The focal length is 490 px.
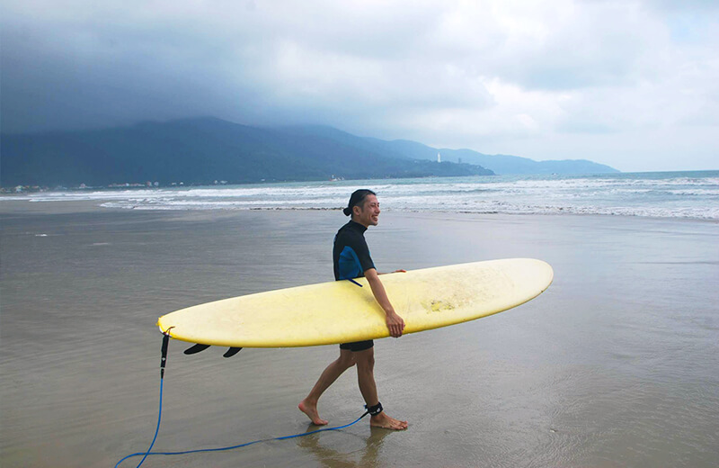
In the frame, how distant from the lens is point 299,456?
2.41 metres

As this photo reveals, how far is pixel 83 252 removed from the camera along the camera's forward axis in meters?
9.25

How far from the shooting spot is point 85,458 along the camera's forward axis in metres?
2.41

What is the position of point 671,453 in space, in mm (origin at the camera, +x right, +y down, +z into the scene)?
(1467, 1028, 2322)

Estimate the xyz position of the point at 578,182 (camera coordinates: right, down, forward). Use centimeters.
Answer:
(1813, -428, 4097)

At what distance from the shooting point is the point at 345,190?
41656 millimetres

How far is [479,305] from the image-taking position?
315 cm

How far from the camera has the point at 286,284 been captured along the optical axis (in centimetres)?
607

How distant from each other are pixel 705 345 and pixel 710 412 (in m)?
1.19

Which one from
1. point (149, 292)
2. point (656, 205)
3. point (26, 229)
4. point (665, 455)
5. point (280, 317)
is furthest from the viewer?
point (656, 205)

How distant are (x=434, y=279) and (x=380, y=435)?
109 cm

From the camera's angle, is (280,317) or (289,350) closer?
(280,317)

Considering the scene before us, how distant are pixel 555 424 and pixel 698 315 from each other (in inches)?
104

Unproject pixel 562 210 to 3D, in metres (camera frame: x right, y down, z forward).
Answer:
(6.74, -0.79, 16.45)

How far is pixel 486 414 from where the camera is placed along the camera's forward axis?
275 cm

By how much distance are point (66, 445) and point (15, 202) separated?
43413 mm

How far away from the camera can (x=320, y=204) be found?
79.0ft

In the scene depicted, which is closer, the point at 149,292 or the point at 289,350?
the point at 289,350

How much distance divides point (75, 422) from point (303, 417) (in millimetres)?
1276

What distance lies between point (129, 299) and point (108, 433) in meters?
3.17

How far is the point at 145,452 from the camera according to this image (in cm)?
246

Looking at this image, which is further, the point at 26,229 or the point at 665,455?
the point at 26,229

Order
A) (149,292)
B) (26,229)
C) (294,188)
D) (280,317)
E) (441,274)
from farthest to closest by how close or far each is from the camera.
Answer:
(294,188)
(26,229)
(149,292)
(441,274)
(280,317)
